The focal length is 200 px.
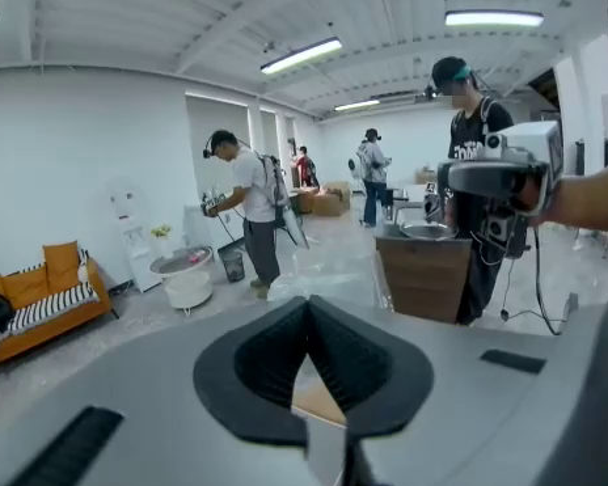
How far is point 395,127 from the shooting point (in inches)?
181.84

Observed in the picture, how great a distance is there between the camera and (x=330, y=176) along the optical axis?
19.561 ft

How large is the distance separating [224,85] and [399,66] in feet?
11.468

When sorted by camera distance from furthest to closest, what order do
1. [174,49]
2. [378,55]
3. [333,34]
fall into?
[378,55]
[333,34]
[174,49]

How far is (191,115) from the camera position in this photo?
2.576 m

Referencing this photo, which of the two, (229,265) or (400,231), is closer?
(400,231)

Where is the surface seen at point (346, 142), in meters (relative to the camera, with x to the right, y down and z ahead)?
(1.273, -2.933, 5.211)

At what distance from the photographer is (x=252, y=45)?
188.1 cm

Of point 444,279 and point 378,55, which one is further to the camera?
point 378,55

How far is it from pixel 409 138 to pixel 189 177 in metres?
5.475

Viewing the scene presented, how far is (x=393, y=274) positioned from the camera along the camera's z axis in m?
1.077

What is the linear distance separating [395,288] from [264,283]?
1293 mm

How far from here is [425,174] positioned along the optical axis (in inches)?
190.87

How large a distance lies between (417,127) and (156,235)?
20.162 feet

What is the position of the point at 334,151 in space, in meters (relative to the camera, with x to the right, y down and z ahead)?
(0.948, -2.759, 5.494)

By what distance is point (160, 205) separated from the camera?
7.986 feet

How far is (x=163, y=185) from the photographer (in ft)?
7.892

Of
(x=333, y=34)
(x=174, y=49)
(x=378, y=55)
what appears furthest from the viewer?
(x=378, y=55)

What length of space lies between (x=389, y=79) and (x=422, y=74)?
0.793 m

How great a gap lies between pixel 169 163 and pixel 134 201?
825 mm

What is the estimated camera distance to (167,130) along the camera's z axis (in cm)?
224.4

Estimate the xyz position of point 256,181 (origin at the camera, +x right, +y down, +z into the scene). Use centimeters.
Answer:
(-37.4, -46.9, 144.9)

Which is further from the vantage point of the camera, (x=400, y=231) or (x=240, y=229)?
(x=240, y=229)
